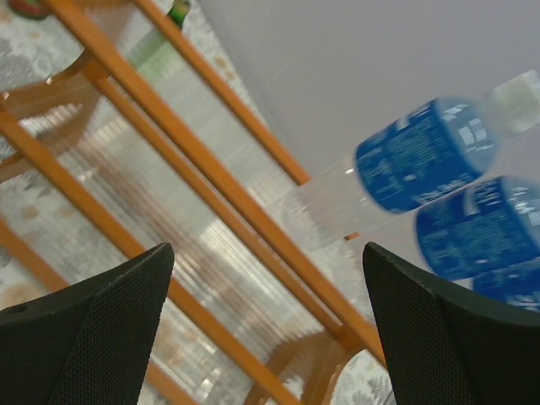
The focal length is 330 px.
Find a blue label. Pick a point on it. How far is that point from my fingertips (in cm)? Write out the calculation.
Where the fingertips would meet: pixel (267, 248), depth ≈ 14.9 cm
Blue label: pixel (413, 162), depth ≈ 21.6 cm
Forward = object depth - fingertip depth = 21.6 - 14.9 = 6.7 cm
Right of the fingertips ≈ 9.5 cm
Down from the fingertips ≈ -4.8 cm
Straight-line distance = sqrt(forward^2 + right^2 + down^2) = sqrt(6.7^2 + 9.5^2 + (-4.8)^2) = 12.6 cm
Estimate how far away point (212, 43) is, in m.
0.849
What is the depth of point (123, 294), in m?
0.099
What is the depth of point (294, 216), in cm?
30.5
